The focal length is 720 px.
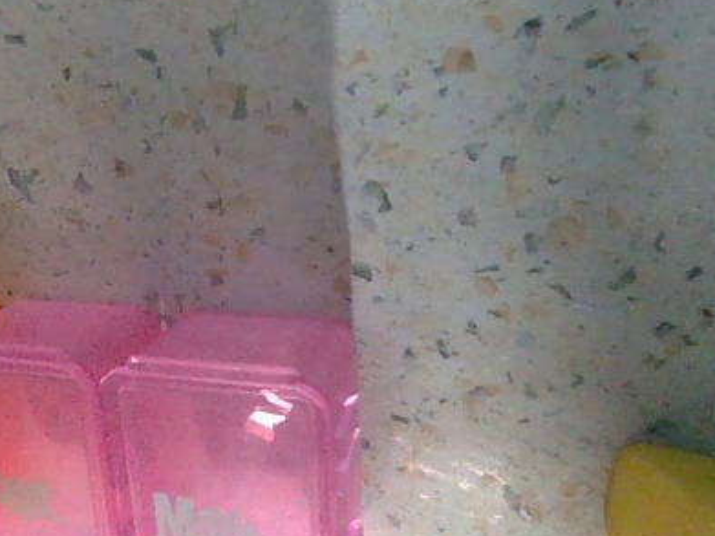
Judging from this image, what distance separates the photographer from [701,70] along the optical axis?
8.2 cm

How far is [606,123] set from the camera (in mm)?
86

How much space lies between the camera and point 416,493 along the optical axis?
0.106 m

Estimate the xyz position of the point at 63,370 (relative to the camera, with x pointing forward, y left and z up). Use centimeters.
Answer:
(8.3, 3.5, -1.2)

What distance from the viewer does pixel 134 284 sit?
0.104 metres

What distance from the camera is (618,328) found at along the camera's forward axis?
3.67 inches

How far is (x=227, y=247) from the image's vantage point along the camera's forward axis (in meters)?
0.099

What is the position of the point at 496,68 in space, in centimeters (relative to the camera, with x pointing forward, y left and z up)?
(8.6, -1.6, 2.4)

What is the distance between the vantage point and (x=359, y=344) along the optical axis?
0.100m

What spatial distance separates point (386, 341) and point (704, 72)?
0.164ft

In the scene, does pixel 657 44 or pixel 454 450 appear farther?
pixel 454 450

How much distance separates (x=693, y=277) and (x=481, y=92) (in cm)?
3.3

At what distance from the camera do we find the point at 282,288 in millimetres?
100

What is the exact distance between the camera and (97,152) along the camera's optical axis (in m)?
0.098

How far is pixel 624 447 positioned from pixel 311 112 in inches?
2.30

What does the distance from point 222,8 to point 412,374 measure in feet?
0.180

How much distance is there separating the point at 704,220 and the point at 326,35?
50 mm

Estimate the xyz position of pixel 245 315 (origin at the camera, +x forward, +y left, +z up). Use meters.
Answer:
(0.101, 0.016, -0.007)
